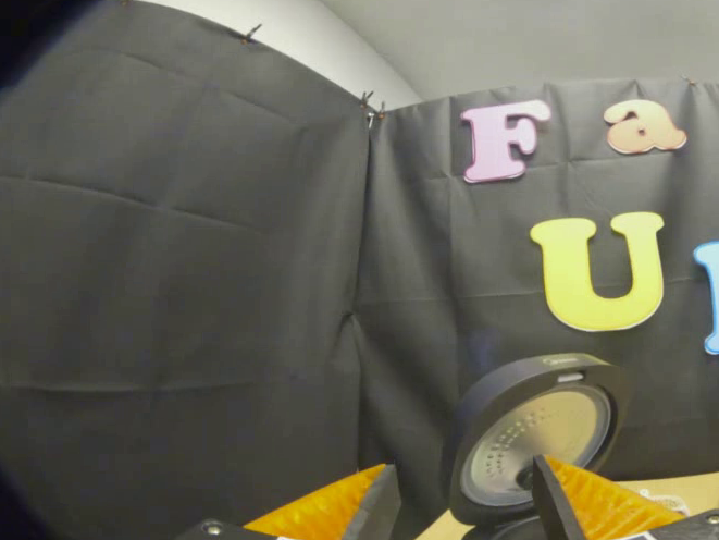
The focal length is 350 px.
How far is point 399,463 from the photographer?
0.86 m

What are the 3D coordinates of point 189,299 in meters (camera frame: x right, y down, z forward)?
(-0.376, 0.063, 0.692)

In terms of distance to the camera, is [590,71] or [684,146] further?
[590,71]

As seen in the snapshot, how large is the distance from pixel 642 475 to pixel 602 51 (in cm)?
289.5

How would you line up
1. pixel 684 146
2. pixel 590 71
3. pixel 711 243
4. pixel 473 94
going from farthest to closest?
pixel 590 71, pixel 473 94, pixel 684 146, pixel 711 243

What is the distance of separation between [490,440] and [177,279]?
2.213 feet

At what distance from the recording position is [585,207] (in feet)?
2.46

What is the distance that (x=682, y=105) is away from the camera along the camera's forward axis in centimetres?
62.7

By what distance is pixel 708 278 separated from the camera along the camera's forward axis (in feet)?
1.67

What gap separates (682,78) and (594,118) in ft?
1.53

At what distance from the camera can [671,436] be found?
1.528 ft

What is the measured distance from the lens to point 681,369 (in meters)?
0.50

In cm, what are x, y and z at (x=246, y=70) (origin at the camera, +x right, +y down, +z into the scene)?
(-41.0, -69.1, 88.4)

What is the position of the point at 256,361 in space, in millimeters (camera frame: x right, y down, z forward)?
(-255, 234, 774)

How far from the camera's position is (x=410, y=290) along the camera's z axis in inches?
38.07

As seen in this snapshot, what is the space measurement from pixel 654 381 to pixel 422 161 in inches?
39.72

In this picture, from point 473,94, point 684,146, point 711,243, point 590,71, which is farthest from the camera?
point 590,71

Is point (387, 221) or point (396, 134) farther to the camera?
point (396, 134)

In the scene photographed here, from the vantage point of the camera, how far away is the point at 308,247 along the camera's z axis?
0.99 m

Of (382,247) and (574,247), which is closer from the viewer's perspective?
(574,247)

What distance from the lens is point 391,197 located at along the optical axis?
3.619 ft

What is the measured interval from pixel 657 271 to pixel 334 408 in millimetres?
936

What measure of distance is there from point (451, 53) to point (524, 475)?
10.148 ft
